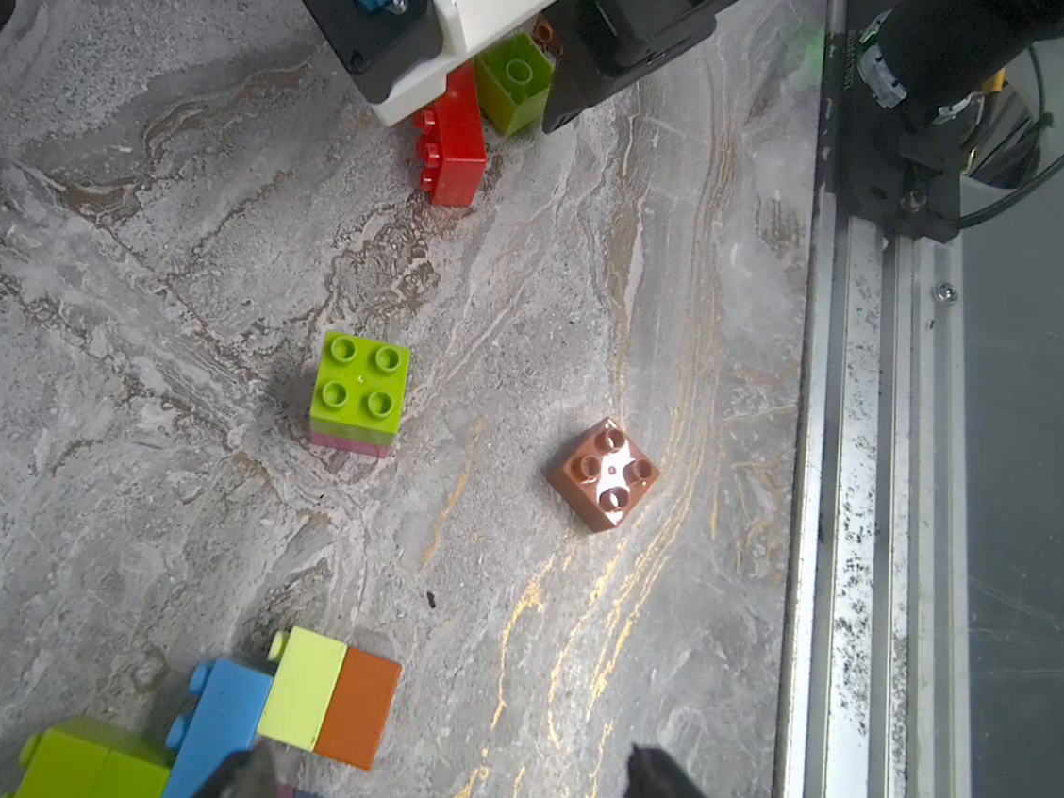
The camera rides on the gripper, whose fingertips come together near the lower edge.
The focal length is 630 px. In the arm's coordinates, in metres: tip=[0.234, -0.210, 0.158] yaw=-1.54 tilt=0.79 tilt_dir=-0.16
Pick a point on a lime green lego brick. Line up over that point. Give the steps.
Lime green lego brick: pixel (305, 655)
Where the gripper would land: (383, 708)
Offset right in the picture ~ -0.027 m
Offset up in the picture ~ 0.016 m
Picture right, in the arm's axes = (cos(yaw), sin(yaw)) = (cos(-1.54), sin(-1.54)) = (0.031, -1.000)
Picture up, in the arm's axes = (-sin(yaw), cos(yaw)) = (1.000, 0.031)
Move = offset right * picture right + offset up * picture up = -0.027 * (0.031, -1.000) + 0.016 * (1.000, 0.031) = (0.015, 0.027) m
Goal = tip + move = (0.234, -0.210) + (0.015, 0.027) = (0.249, -0.183) m
Length of the move = sqrt(0.015**2 + 0.027**2) = 0.031 m
Lined up before the move (within 0.02 m)? 0.031 >= 0.02, so no
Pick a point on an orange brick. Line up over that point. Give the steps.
Orange brick: pixel (355, 722)
Where the gripper would land: (383, 708)
Offset right in the picture ~ -0.009 m
Offset up in the picture ~ -0.004 m
Picture right, in the arm's axes = (cos(yaw), sin(yaw)) = (cos(-1.54), sin(-1.54)) = (0.031, -1.000)
Picture up, in the arm's axes = (-sin(yaw), cos(yaw)) = (1.000, 0.031)
Move = offset right * picture right + offset up * picture up = -0.009 * (0.031, -1.000) + (-0.004) * (1.000, 0.031) = (-0.004, 0.009) m
Goal = tip + move = (0.234, -0.210) + (-0.004, 0.009) = (0.230, -0.201) m
Length of the move = sqrt((-0.004)**2 + 0.009**2) = 0.010 m
Lined up before the move (within 0.02 m)? 0.010 < 0.02, so yes
